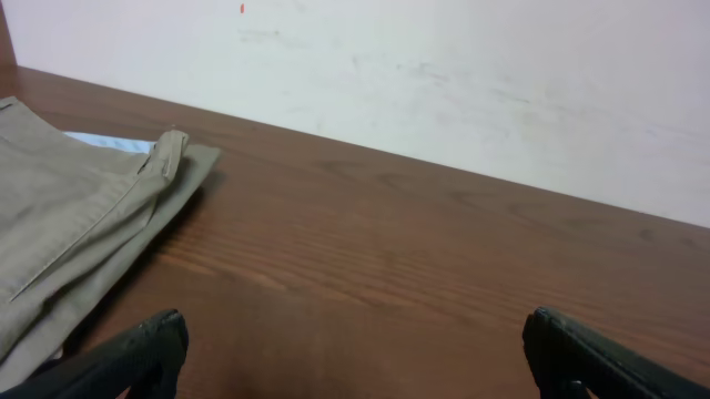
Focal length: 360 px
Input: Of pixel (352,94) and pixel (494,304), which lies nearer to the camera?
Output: pixel (494,304)
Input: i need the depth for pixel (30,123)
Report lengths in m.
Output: around 0.370 metres
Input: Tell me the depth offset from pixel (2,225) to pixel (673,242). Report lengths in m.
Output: around 0.346 metres
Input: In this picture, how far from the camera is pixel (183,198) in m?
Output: around 0.335 metres
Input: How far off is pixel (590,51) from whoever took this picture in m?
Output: around 0.537 metres
